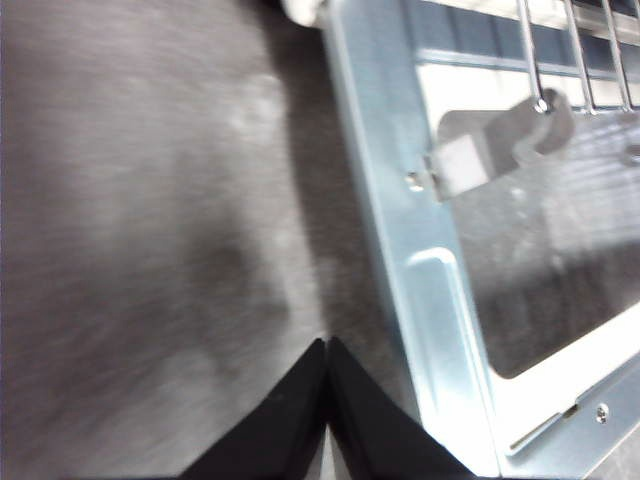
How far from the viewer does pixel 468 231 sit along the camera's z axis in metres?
0.207

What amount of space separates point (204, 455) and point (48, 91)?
0.104m

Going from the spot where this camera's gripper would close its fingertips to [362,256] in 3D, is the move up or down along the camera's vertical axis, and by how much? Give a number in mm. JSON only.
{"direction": "up", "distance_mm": 24}

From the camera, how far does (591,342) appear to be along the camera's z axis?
17.6 centimetres

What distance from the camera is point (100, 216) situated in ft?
0.404

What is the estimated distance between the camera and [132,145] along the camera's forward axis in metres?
0.131

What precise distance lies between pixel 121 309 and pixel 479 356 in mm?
103

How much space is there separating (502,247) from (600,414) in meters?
0.081

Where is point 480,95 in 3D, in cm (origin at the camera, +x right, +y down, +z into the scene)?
(5.7, -5.4, 16.9)

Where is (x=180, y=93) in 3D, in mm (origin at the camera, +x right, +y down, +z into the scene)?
(-46, -46, 141)

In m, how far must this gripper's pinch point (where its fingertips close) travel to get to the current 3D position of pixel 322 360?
0.018

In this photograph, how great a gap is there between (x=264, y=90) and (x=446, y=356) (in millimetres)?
106

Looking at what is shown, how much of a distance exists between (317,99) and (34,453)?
137mm

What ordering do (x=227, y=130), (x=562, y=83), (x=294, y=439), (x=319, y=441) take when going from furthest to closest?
(x=562, y=83) → (x=227, y=130) → (x=319, y=441) → (x=294, y=439)

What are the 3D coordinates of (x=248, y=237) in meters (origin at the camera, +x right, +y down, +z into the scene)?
(-0.025, -0.001, 0.146)

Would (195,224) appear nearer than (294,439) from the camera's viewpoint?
No

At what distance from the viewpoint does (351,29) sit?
5.08 inches

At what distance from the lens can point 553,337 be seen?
0.754 ft

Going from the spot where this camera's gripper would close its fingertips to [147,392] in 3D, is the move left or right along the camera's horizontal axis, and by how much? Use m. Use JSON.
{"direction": "left", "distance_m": 0.049}

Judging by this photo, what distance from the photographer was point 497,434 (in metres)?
0.134

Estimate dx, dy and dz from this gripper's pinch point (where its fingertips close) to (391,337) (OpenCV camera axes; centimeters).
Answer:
(1.7, -0.3, 0.3)

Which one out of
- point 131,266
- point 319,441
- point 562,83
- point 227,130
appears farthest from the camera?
point 562,83

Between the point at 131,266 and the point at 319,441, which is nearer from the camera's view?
the point at 319,441

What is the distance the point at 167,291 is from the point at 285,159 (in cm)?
6.0

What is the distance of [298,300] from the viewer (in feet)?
0.500

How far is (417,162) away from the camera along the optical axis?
0.439 feet

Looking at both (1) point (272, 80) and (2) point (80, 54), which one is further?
(1) point (272, 80)
